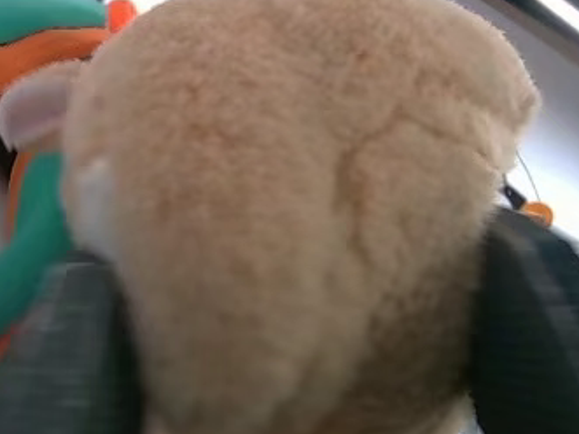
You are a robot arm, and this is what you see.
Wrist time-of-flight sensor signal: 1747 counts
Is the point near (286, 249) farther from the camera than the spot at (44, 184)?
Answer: nope
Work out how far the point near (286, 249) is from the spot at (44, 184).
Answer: 4.9 cm
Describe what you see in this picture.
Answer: A fuzzy tan plush item fills most of the view between dark, blurry gripper parts, with something green and orange at the left and a pale background behind.
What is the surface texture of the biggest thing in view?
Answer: Soft and fuzzy
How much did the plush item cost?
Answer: The photo doesn't show what it cost, so I can't tell.
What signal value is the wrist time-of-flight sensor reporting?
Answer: It is reporting 1747 counts.
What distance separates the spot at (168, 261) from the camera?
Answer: 7.5 cm
